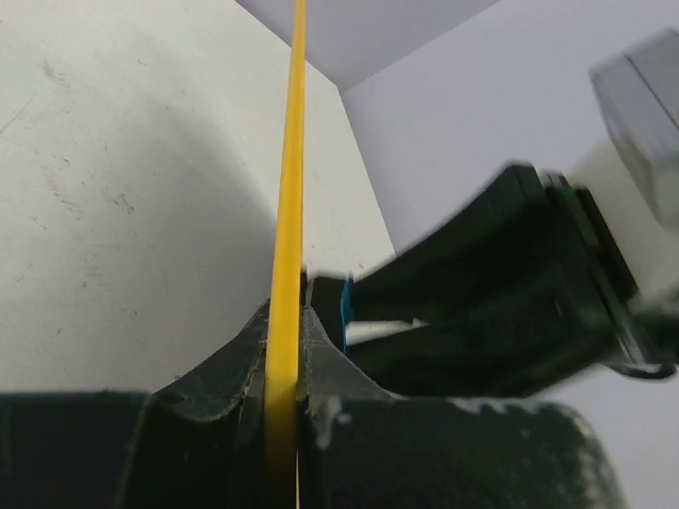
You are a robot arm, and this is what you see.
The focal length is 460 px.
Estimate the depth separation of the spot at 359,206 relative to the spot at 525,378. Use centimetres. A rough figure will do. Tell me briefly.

57 cm behind.

